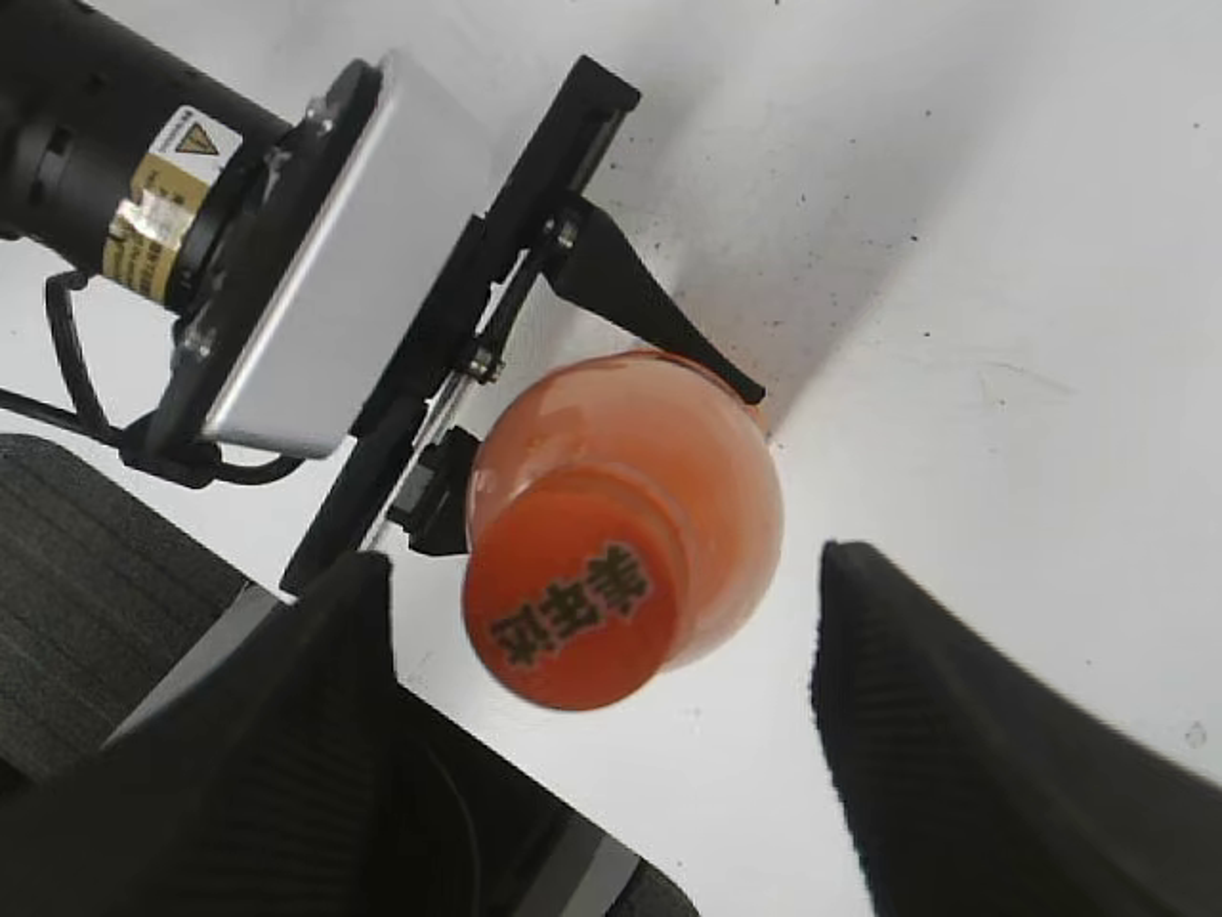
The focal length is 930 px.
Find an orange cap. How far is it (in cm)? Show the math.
Pixel: (575, 574)
Opposite edges: (495, 675), (657, 513)
Size in pixels = √((657 - 495)² + (675 - 513)²) = 229 px
Physical size ≈ 3.0 cm
Distance = focal length · physical size / size in pixels = 930 · 3.0 / 229 = 12.2 cm
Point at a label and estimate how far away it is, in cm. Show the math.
Pixel: (193, 148)
Opposite edges: (126, 285), (208, 117)
Size in pixels = √((208 - 126)² + (285 - 117)²) = 187 px
Physical size ≈ 4.4 cm
Distance = focal length · physical size / size in pixels = 930 · 4.4 / 187 = 21.9 cm
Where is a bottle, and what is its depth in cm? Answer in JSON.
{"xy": [625, 491], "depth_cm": 12.5}
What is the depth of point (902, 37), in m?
0.338
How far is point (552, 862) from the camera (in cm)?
71.9
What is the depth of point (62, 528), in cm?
117.4
